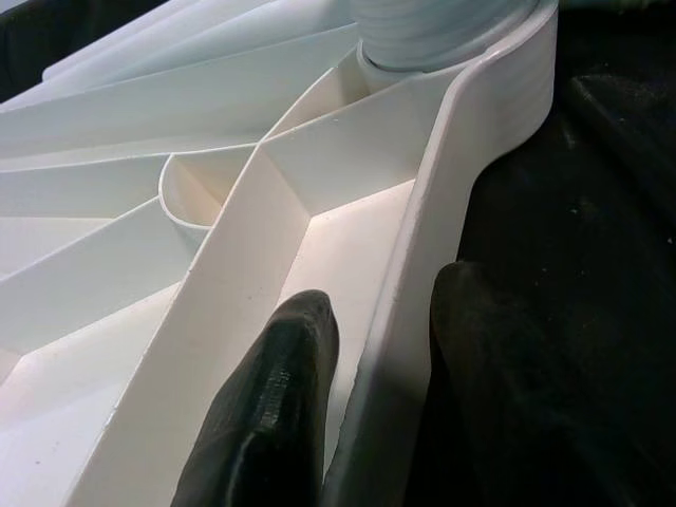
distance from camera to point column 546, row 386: 59 millimeters
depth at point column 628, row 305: 97 millimeters
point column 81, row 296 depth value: 185 millimeters
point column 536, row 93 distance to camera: 124 millimeters
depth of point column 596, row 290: 102 millimeters
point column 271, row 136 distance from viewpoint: 146 millimeters
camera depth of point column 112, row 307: 191 millimeters
